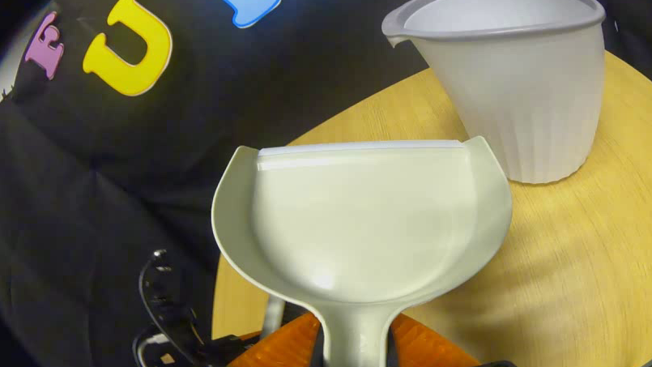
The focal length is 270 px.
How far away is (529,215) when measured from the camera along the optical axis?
0.244m

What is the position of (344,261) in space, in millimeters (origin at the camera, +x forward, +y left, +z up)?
(150, -11, -53)

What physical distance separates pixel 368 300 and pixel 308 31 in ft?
1.779

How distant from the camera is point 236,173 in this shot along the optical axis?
0.177 m

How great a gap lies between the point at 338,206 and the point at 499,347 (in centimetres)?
25.9

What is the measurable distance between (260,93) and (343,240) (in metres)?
0.543

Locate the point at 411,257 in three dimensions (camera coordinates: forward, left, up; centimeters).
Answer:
(14.3, -5.1, -5.0)

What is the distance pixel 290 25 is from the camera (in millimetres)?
440

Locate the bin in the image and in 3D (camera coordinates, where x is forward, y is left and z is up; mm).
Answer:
(506,78), at (150, -137, 97)

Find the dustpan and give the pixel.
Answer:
[364,224]

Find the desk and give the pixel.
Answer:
(607, 264)

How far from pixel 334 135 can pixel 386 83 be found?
0.638ft

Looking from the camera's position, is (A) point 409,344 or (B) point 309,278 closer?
(A) point 409,344

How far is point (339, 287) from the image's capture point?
142mm

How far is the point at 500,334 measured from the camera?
0.190 metres

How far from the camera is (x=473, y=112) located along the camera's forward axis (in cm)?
22.2

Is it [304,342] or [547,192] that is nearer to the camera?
[304,342]

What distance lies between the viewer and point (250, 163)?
0.625 feet

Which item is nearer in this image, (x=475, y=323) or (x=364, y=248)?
(x=364, y=248)

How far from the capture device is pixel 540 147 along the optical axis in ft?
0.636
